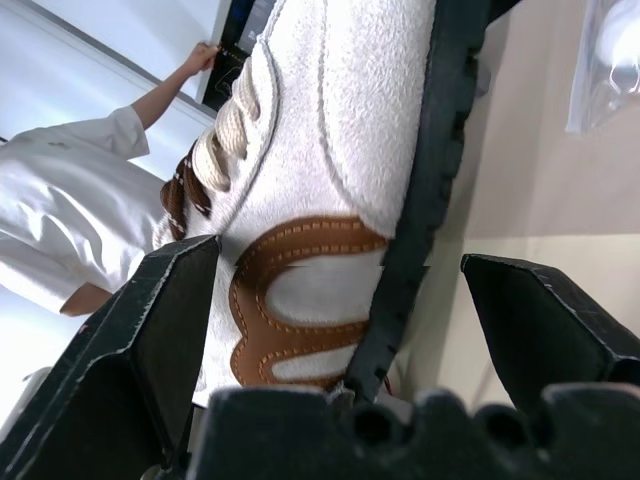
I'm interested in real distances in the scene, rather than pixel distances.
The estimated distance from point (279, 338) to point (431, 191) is 54 millimeters.
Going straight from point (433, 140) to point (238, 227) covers 52 millimeters.
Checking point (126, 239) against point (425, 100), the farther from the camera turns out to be point (126, 239).
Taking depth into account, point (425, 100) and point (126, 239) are 896 millimeters apart.
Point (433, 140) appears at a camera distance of 92 millimeters.
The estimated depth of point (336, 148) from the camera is 95 millimeters.
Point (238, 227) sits 102 millimeters from the camera.
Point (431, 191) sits 95 millimeters from the camera.
